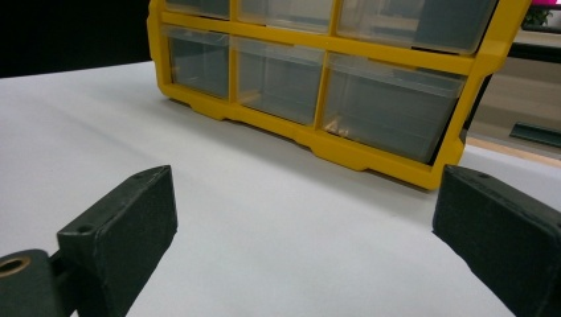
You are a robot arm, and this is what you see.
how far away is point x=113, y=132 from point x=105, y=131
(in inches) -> 0.4 inches.
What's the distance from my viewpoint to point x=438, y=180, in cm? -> 24.9 centimetres.
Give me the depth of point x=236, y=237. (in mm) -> 197 millimetres.
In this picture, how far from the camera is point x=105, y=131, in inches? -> 12.6 inches.
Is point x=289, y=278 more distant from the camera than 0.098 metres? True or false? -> True.
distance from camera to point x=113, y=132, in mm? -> 320 millimetres.
